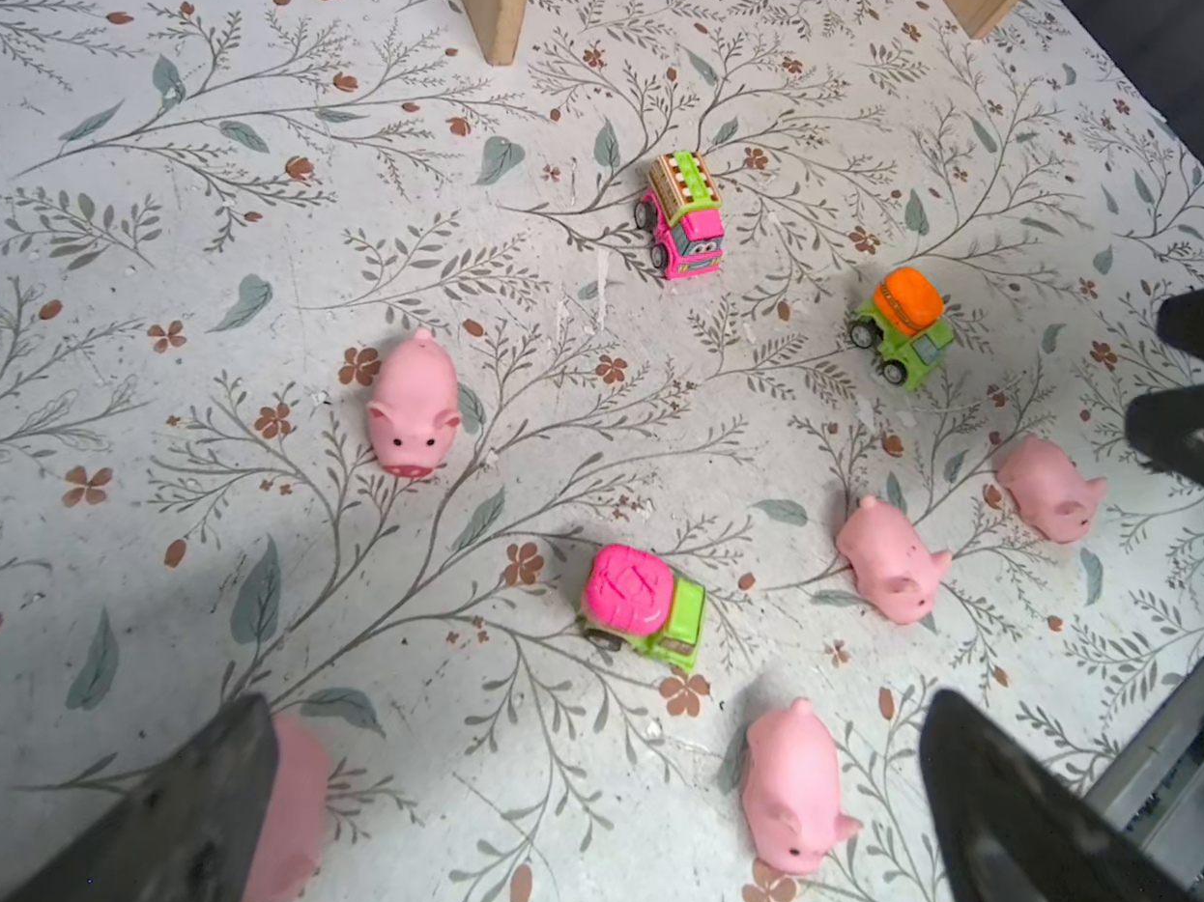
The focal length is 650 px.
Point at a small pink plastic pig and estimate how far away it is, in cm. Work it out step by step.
Position in the image: (792, 775)
Opposite edges: (743, 806), (838, 775)
Size in pixels = sqrt((838 - 743)^2 + (806 - 775)^2) = 100 px
True size ≈ 3.3 cm
Distance from the camera = focal length * true size / size in pixels = 650 * 3.3 / 100 = 21.4 cm
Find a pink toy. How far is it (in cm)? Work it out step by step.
Position in the image: (896, 569)
Opposite edges: (862, 595), (915, 531)
Size in pixels = sqrt((915 - 862)^2 + (595 - 531)^2) = 83 px
True size ≈ 3.3 cm
Distance from the camera = focal length * true size / size in pixels = 650 * 3.3 / 83 = 25.8 cm
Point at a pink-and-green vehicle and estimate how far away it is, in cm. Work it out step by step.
Position in the image: (644, 606)
Opposite edges: (586, 589), (703, 620)
Size in pixels = sqrt((703 - 586)^2 + (620 - 589)^2) = 121 px
True size ≈ 4.3 cm
Distance from the camera = focal length * true size / size in pixels = 650 * 4.3 / 121 = 23.1 cm
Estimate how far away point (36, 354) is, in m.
0.225
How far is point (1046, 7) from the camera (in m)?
0.555
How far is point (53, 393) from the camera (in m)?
0.222
